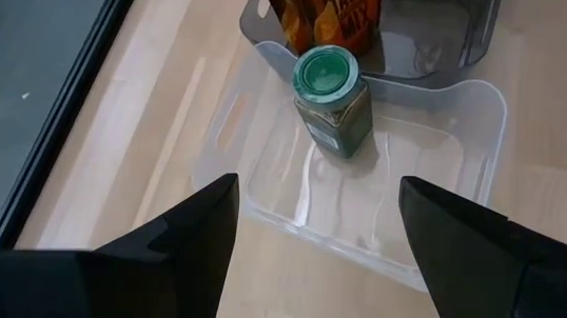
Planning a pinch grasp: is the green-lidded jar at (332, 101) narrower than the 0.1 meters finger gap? Yes
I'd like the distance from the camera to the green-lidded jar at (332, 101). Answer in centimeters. 21.8 centimeters
